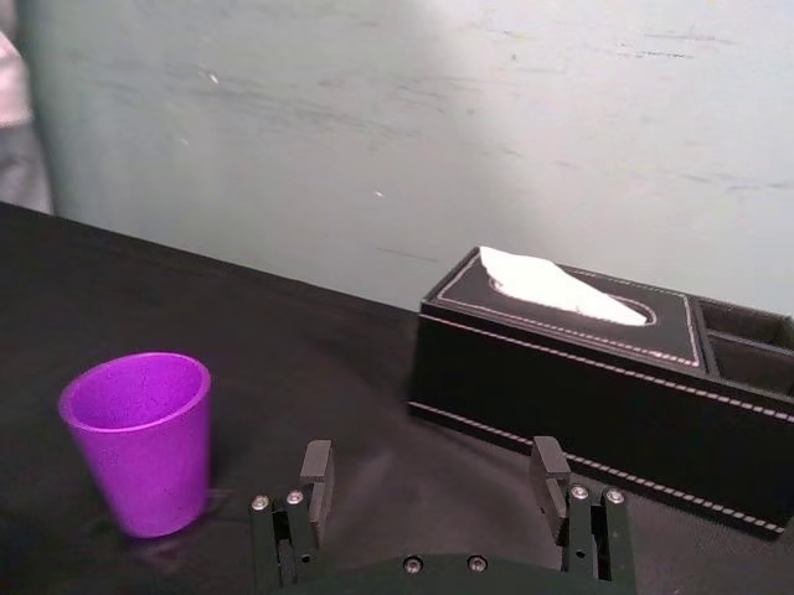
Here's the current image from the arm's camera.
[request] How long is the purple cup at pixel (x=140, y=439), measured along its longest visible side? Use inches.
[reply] Approximately 3.8 inches
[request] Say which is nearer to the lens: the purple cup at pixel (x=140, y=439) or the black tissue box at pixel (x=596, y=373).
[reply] The purple cup
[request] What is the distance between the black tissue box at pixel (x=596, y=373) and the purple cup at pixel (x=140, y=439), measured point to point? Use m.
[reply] Approximately 0.243 meters
